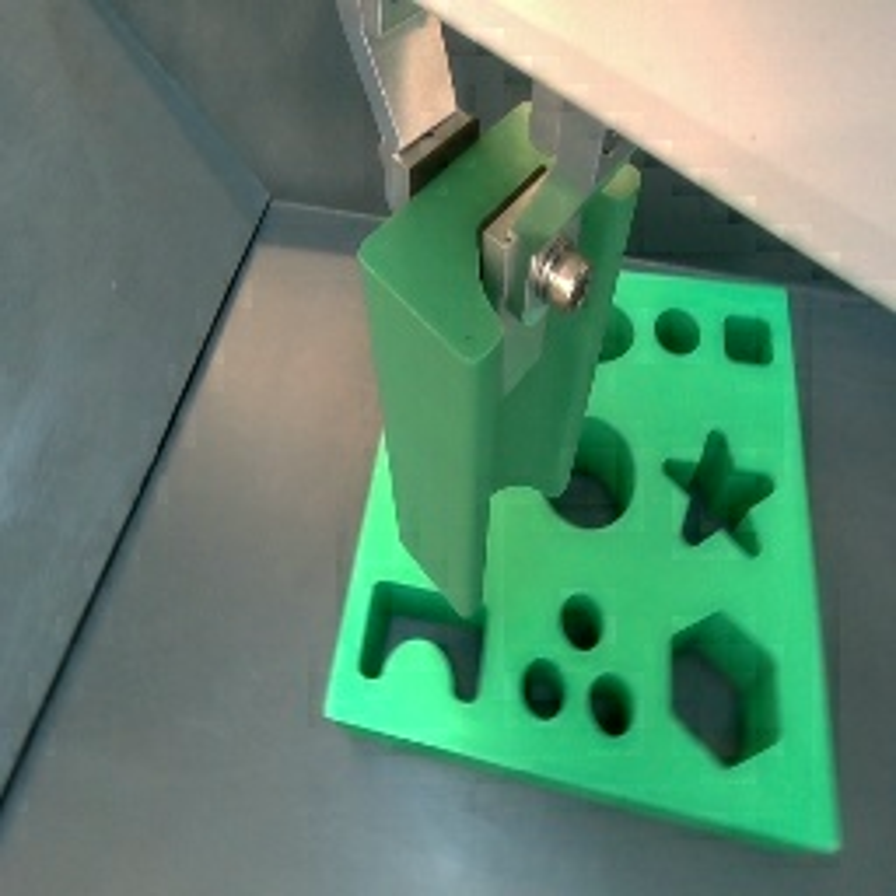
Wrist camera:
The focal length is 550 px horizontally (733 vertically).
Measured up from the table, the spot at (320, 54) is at four inches.
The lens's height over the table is thirteen inches.
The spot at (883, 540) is zero inches above the table.
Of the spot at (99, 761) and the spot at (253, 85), the spot at (99, 761) is lower.
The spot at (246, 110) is two inches above the table.
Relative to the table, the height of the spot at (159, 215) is two inches.
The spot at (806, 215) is eleven inches above the table.
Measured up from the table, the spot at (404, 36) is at ten inches.
